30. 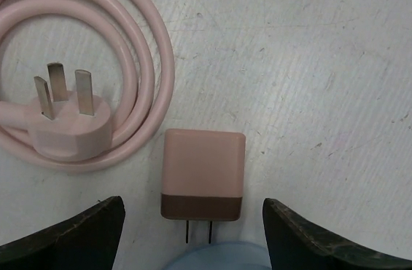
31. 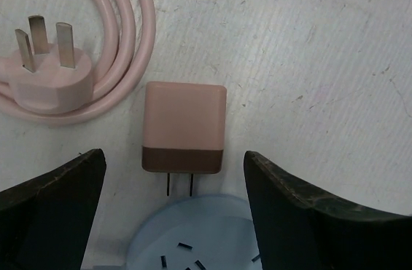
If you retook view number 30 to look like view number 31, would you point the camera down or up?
down
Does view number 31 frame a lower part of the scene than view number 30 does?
yes
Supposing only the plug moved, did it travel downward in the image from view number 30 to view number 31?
no
